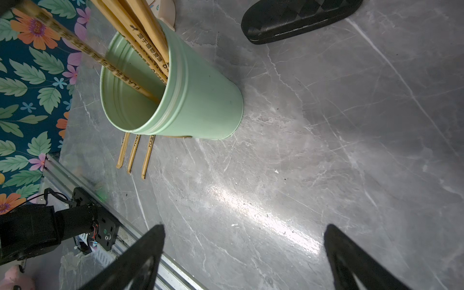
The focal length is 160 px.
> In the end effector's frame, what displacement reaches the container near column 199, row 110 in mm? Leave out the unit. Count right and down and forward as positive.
-44, -38, 107
